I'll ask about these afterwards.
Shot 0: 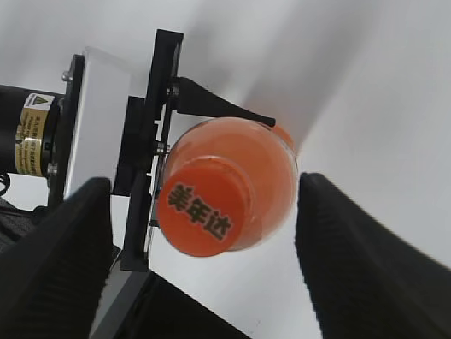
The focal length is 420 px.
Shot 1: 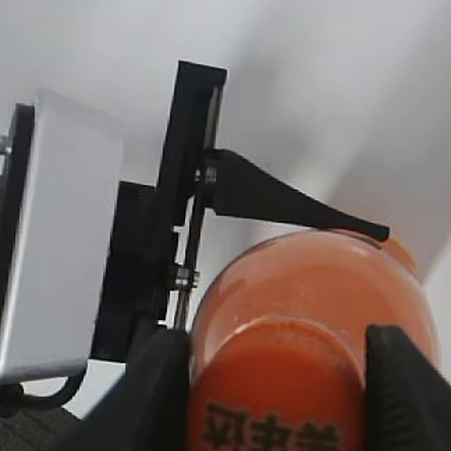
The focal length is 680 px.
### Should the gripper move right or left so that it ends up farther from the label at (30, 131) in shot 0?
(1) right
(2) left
1

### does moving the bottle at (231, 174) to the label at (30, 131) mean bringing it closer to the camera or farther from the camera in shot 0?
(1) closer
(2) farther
2

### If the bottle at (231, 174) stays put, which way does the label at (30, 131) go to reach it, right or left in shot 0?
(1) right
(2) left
1

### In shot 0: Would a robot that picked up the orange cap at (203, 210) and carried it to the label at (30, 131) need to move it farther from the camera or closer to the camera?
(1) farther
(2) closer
1

